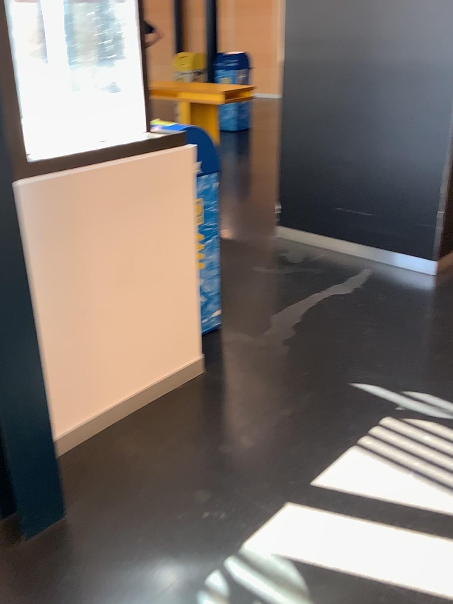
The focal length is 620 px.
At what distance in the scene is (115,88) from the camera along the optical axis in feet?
7.63

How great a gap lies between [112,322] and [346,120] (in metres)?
2.27

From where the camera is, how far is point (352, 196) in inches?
161

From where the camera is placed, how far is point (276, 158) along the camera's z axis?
441 centimetres

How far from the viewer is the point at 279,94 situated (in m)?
4.21

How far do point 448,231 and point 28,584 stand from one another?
3.04 meters

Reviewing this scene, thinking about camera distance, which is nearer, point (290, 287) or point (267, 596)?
point (267, 596)

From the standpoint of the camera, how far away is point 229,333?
327 cm

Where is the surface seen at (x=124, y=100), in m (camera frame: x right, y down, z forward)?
(-0.40, -0.78, 2.38)

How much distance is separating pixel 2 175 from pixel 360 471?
1.57m

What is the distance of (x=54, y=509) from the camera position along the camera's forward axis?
2.06 metres

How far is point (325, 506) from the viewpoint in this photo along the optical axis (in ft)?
6.93

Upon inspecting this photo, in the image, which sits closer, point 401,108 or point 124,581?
point 124,581

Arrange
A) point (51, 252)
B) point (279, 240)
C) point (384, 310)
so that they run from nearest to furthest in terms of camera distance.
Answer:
point (51, 252) < point (384, 310) < point (279, 240)

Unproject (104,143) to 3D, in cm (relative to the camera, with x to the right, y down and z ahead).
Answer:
(-47, -61, 235)

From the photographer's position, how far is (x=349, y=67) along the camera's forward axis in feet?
12.4

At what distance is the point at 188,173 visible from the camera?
2697 millimetres

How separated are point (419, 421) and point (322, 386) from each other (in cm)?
45

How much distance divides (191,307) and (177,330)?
15 centimetres

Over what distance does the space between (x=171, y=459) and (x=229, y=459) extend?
0.22 m

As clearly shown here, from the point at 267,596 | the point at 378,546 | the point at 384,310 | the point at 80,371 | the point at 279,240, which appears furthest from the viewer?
the point at 279,240

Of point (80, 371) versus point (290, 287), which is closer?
point (80, 371)

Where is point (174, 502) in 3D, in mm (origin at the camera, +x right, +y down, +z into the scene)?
(-180, 690, 2137)
